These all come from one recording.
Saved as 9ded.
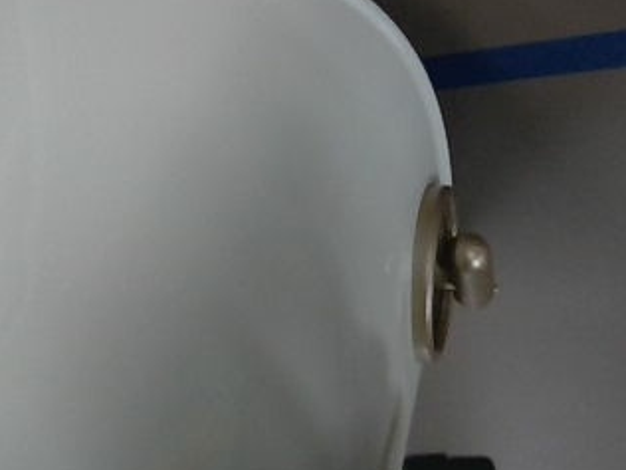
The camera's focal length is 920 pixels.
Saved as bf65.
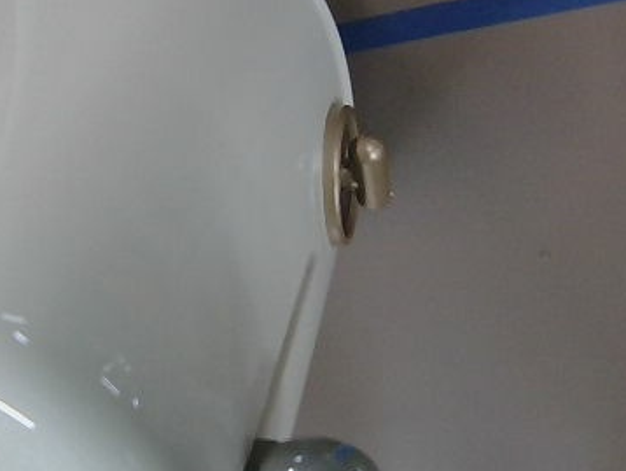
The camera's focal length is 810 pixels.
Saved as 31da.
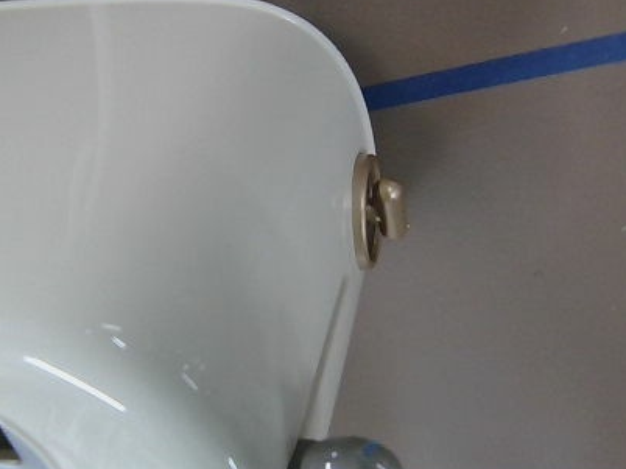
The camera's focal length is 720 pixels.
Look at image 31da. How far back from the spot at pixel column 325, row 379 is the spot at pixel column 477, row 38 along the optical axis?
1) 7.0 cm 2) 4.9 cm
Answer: 2
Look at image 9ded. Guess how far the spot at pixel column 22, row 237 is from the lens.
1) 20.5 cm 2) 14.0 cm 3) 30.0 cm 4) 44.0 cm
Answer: 1
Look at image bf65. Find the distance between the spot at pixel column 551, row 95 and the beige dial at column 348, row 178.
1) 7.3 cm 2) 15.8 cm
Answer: 1
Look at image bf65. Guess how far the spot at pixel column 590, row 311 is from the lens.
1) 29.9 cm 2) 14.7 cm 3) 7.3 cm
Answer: 1
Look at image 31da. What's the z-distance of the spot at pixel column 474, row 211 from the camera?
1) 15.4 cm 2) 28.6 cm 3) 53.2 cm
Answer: 2
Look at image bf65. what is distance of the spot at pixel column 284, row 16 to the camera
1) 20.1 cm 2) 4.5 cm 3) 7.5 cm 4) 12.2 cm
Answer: 1
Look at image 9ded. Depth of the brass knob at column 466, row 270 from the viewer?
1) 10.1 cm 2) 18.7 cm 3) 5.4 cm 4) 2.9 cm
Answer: 2
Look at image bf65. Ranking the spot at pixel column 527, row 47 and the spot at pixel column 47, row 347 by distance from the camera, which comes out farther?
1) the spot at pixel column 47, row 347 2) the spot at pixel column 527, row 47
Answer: 2
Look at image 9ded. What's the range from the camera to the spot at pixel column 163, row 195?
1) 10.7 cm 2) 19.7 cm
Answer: 2
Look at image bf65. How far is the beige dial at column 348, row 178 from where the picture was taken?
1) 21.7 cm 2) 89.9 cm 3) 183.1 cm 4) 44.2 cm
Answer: 1
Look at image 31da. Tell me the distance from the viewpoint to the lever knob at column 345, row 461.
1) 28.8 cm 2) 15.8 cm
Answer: 2
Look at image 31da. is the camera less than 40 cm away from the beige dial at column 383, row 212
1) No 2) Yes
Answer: 2
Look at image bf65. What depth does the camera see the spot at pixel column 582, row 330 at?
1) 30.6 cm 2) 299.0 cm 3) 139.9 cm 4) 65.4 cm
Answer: 1
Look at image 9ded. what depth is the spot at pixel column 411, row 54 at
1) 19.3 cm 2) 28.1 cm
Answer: 1
